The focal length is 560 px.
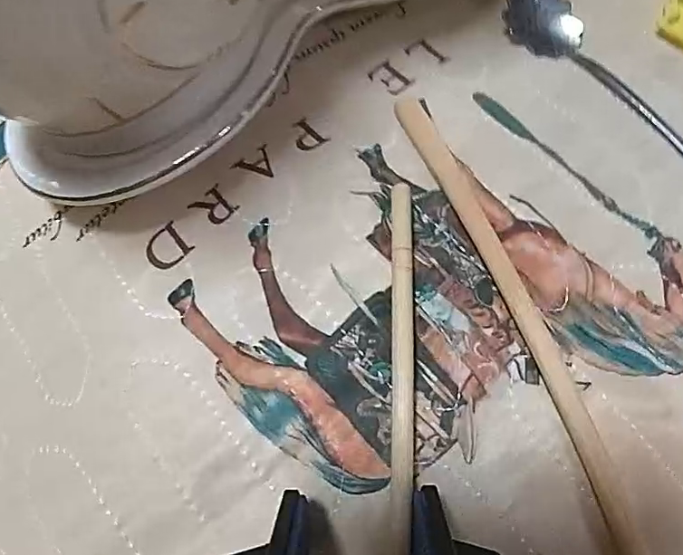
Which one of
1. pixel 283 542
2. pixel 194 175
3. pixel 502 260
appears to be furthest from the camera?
pixel 194 175

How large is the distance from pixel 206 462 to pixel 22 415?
0.209 ft

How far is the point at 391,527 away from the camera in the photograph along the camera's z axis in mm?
119

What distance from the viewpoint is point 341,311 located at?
14.1cm

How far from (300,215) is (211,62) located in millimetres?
49

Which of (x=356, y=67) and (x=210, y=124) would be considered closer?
(x=210, y=124)

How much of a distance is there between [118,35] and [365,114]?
81 millimetres

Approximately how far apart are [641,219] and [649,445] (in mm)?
62

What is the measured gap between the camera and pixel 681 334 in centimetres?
12.5

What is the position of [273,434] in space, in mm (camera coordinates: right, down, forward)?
(-17, 38, 133)

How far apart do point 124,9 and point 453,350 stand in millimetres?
108

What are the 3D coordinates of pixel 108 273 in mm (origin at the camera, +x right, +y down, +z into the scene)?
(-69, -3, 157)

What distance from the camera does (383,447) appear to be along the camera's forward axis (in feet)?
0.42

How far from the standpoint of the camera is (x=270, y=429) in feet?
0.44

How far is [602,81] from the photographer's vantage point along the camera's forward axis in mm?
159

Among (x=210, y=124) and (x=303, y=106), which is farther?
(x=303, y=106)

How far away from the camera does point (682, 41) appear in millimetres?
160

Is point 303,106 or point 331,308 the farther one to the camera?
point 303,106

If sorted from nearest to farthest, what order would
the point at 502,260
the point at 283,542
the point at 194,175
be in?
the point at 283,542 < the point at 502,260 < the point at 194,175

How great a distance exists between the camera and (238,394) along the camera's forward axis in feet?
0.45

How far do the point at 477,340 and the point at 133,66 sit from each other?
10.5 cm

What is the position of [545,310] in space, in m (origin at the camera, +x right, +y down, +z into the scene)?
(0.051, 0.007, 0.134)

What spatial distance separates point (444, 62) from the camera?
0.17 meters
